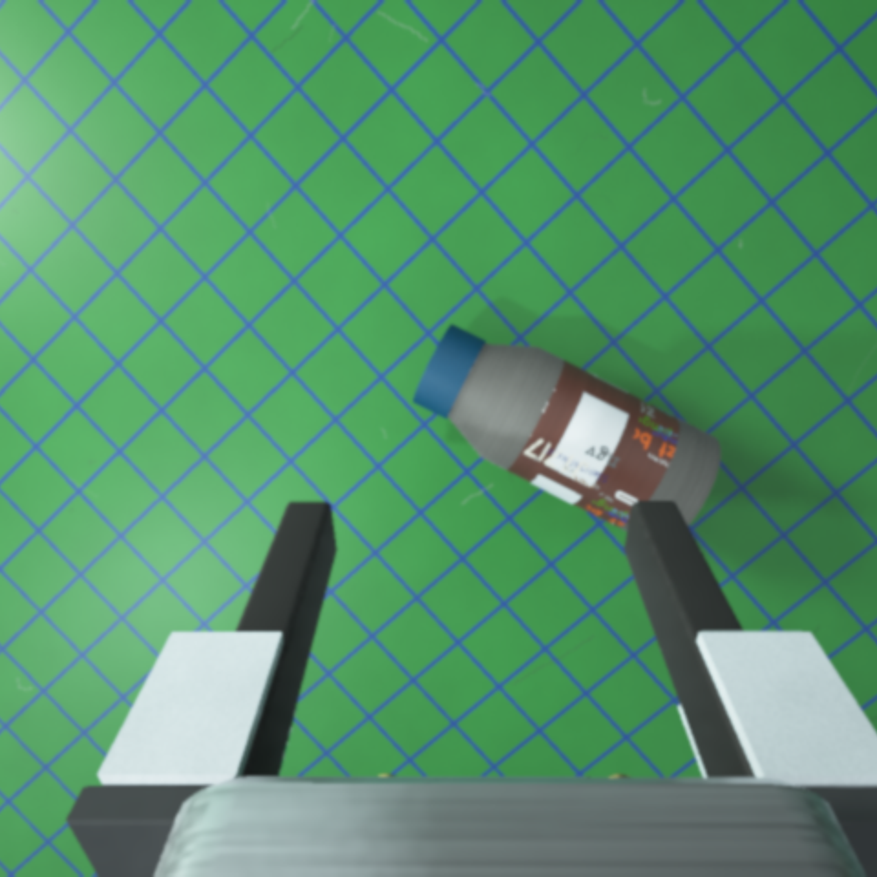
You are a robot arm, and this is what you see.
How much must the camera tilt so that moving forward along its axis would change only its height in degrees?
roughly 8°
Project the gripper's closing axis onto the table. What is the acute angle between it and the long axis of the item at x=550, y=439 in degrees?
roughly 27°
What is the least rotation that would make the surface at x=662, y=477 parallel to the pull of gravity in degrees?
roughly 86°
